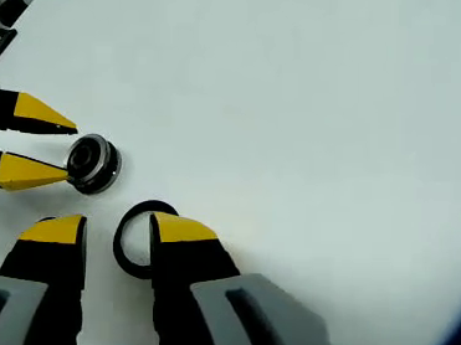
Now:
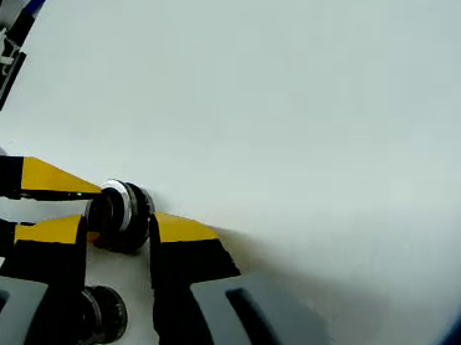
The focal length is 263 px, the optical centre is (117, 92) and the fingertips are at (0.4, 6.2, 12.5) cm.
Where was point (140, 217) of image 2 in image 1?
[110, 166]
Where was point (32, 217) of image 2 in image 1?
[17, 149]
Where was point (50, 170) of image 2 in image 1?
[39, 105]
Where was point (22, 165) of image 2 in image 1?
[17, 99]
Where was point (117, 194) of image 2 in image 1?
[96, 144]
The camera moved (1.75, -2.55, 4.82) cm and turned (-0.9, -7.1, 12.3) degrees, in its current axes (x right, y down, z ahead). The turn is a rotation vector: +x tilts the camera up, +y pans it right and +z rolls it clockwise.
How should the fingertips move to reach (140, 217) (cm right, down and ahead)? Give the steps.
Match in image 1: (110, 166)
Lens distortion: too large to triangulate
Depth by eye ≈ 12.8 cm
Right of the camera ≈ 1.2 cm
Down from the camera ≈ 6.6 cm
Offset = (right, down, depth) − fingertips = (1.2, 6.6, 12.8) − (0.4, 6.2, 12.5) = (0.8, 0.4, 0.3) cm
Between the fingers? yes
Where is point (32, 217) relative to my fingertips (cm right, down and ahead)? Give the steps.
Match in image 1: (17, 149)
Lens distortion: too large to triangulate
Depth by eye ≈ 23.7 cm
Right of the camera ≈ -8.7 cm
Down from the camera ≈ 12.8 cm
Offset = (right, down, depth) − fingertips = (-8.7, 12.8, 23.7) − (0.4, 6.2, 12.5) = (-9.1, 6.6, 11.2) cm
Between the fingers? no
